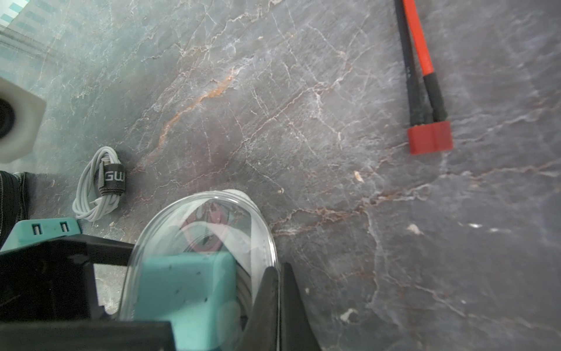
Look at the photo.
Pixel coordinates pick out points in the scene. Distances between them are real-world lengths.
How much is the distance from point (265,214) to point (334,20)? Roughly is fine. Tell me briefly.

Straight line: 4 in.

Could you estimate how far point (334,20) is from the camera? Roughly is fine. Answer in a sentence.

It's about 4 in away.

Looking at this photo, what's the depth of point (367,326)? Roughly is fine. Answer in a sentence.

The camera is 3 in from point (367,326).

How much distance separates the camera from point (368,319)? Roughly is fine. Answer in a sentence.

Point (368,319) sits about 3 in away.

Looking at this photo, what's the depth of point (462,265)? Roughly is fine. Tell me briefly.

Depth: 3 in.

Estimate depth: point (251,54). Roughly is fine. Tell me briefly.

5 in from the camera.

